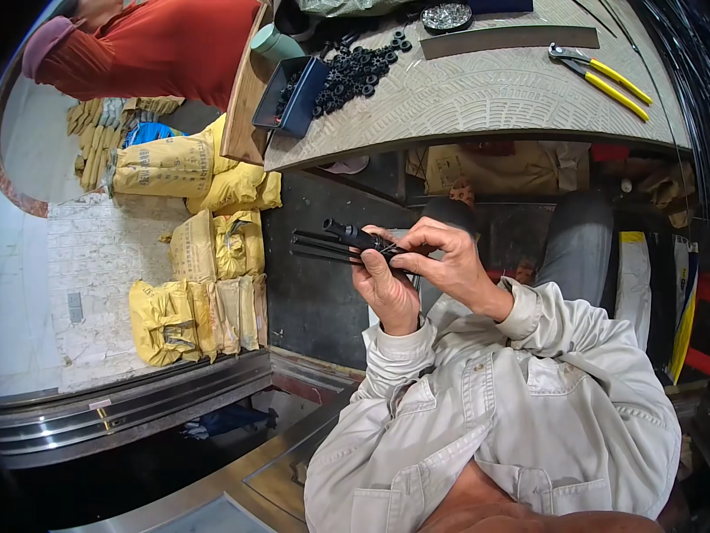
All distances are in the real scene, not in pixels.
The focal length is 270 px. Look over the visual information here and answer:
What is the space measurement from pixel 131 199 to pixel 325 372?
151.1cm

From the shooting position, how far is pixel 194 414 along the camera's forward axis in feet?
3.561

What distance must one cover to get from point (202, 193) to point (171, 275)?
55.3 centimetres

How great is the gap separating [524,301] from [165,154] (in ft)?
5.349

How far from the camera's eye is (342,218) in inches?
51.03

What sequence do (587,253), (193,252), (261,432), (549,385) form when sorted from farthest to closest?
(261,432), (193,252), (587,253), (549,385)

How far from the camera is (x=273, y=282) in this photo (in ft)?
5.059

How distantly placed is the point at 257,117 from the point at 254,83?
3.59 inches

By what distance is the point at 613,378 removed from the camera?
0.482 ft

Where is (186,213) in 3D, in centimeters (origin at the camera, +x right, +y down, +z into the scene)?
(-109.7, -34.0, 150.0)

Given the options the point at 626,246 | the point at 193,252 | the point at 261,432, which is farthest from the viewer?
the point at 261,432

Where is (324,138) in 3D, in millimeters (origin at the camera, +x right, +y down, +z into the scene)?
(-52, -209, 411)

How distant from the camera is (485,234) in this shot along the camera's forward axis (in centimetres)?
96.8

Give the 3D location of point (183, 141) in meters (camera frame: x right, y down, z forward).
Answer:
(-0.988, -0.704, 1.210)

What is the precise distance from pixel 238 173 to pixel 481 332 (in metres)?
1.372

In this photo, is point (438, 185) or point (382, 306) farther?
point (438, 185)

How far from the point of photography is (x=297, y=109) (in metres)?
0.397

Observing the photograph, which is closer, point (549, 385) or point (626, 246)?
point (549, 385)

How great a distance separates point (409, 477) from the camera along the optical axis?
0.161 meters

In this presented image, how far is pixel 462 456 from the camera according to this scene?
16.7cm

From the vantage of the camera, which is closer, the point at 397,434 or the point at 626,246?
the point at 397,434

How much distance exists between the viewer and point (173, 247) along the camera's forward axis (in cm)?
137.1

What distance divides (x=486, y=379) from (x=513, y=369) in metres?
0.039
